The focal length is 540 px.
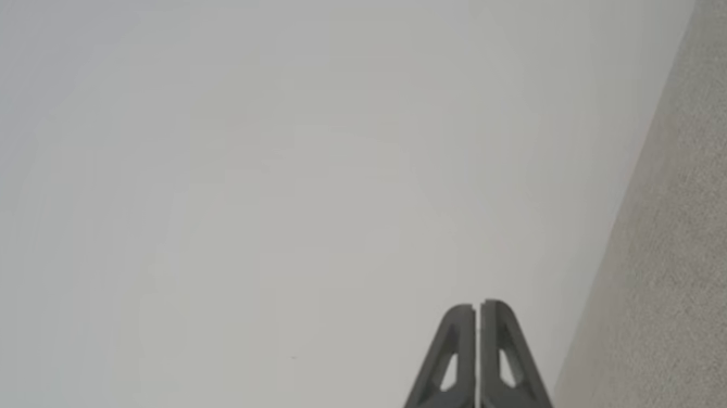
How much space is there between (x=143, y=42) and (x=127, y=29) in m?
0.018

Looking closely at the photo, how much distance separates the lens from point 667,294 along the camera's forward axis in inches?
11.03

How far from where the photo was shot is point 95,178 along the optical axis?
2.048 ft

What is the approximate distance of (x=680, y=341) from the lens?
25.4 cm

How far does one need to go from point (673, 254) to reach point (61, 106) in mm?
590

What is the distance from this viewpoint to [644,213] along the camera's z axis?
345 mm

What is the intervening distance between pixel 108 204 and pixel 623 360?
545mm

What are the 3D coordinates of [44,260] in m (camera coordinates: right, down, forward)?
(-0.354, 0.066, 0.673)

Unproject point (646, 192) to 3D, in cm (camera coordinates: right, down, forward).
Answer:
(19.7, -0.8, 35.0)

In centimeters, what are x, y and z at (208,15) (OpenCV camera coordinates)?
(-14.0, -17.3, 53.8)

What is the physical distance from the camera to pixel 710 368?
0.222m

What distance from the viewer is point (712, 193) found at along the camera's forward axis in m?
0.249

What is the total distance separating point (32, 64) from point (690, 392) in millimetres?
642

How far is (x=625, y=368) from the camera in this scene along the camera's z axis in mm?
322

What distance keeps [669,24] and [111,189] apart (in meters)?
0.602

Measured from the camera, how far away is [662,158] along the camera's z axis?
33.1cm

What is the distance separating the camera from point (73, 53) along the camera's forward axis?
584mm

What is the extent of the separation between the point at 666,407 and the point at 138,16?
1.796 ft
